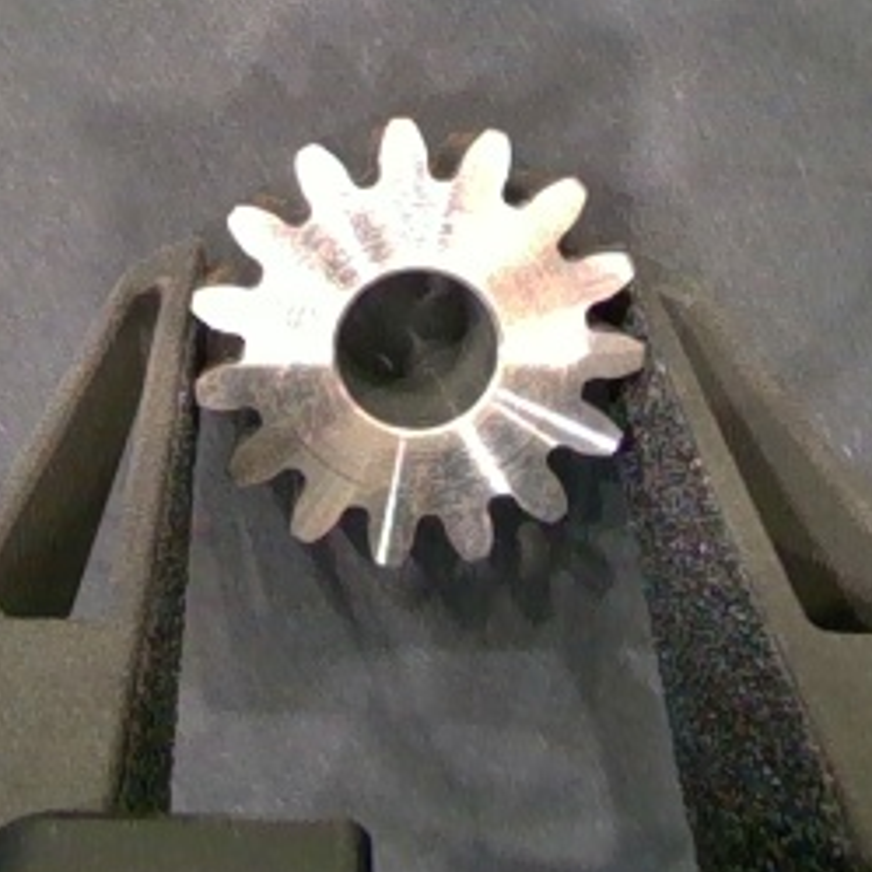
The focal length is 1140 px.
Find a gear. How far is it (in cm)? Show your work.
Position in the image: (425, 351)
Endpoints: (399, 120), (432, 518)
Apparent span = sqrt((432 - 399)^2 + (518 - 120)^2) = 399 px
Physical span: about 3.9 cm
Depth = focal length * physical span / apparent span = 1140 * 3.9 / 399 = 11.1 cm
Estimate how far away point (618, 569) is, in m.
0.138
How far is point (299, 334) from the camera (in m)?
0.110
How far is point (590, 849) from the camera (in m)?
0.144
